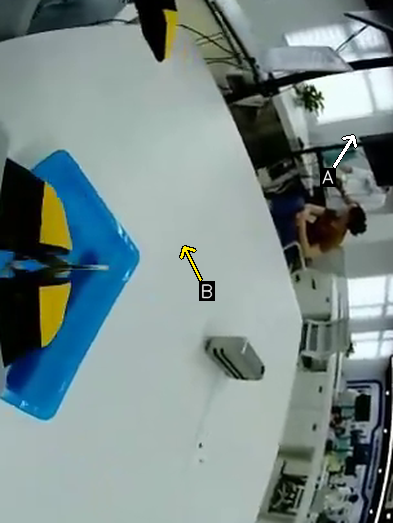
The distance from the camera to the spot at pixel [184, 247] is 40.7 cm.
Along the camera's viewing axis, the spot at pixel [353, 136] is 341.6 cm out.
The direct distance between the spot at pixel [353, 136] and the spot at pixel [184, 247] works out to 433.4 cm.
